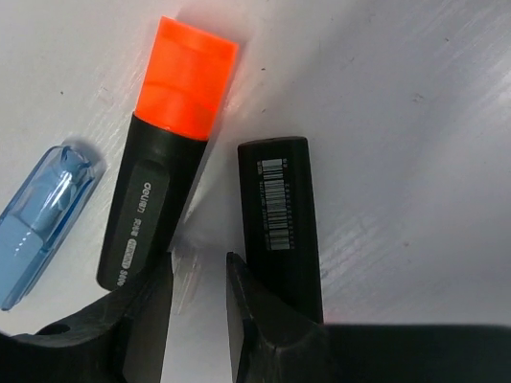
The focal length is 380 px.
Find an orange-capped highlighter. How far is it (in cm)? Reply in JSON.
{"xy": [190, 67], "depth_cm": 11.6}
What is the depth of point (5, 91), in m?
0.144
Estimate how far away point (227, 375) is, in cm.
17.2
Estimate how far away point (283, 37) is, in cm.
12.2
